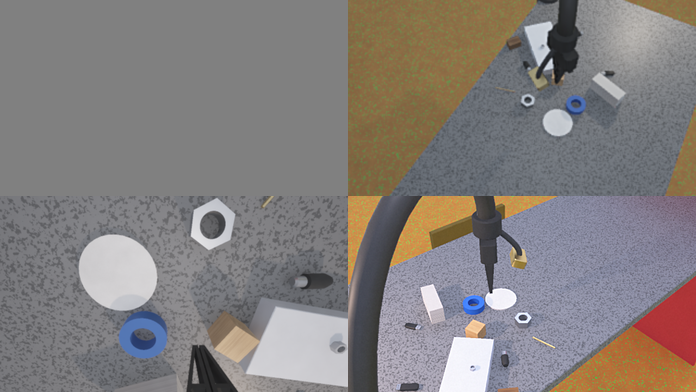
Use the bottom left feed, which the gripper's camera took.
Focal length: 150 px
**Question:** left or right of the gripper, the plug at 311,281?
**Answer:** Right.

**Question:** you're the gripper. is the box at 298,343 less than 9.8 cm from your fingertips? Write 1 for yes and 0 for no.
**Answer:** 0

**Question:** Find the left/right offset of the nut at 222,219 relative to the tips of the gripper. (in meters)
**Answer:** Right by 0.033 m.

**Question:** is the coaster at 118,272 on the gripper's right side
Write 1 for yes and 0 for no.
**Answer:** 0

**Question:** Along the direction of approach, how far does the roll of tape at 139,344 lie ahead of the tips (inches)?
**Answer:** 3.3 in.

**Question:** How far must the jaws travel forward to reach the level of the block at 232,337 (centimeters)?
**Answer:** 5.8 cm.

